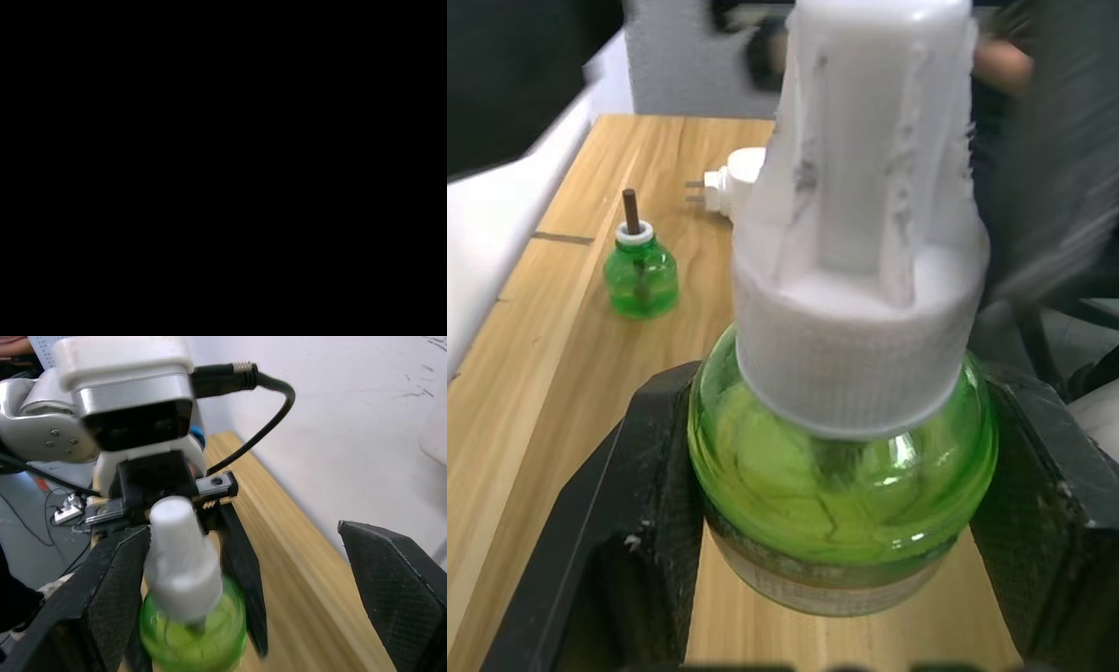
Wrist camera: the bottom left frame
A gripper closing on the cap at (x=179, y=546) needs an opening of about 27 millimetres.
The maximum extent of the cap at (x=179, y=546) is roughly 46 millimetres.
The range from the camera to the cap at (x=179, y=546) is 88 millimetres.
